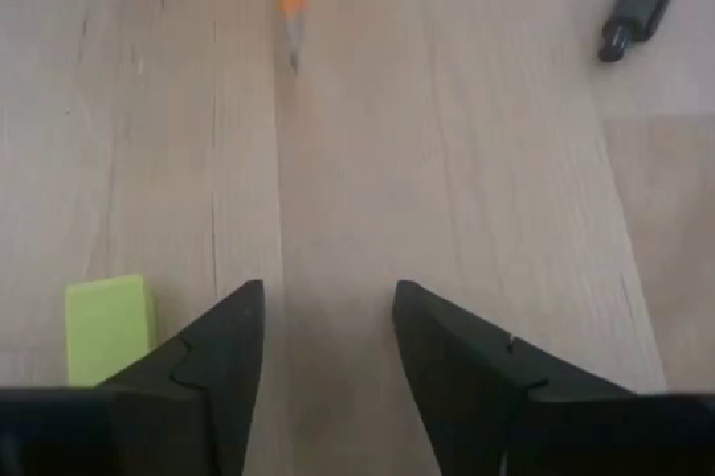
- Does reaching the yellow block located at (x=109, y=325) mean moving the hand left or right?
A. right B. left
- B. left
